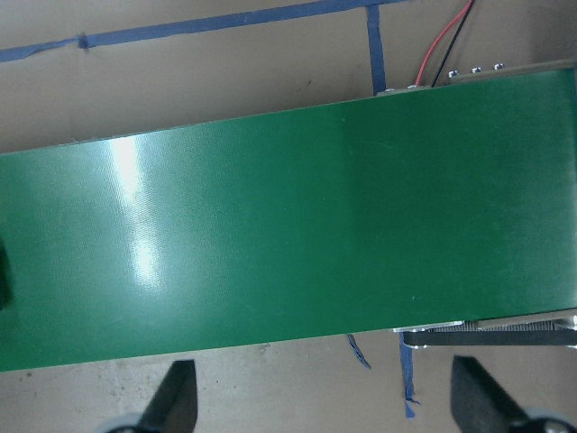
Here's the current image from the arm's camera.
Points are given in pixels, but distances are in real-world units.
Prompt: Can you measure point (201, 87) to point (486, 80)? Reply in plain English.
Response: Somewhere around 21.2 cm.

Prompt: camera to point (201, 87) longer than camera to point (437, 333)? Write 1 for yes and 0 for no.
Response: 1

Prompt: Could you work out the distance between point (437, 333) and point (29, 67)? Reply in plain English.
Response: Roughly 38.8 cm.

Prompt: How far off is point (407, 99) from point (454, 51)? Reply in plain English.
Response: Around 10.0 cm, point to point.

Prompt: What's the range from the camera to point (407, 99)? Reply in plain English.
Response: 26.2 cm, roughly.

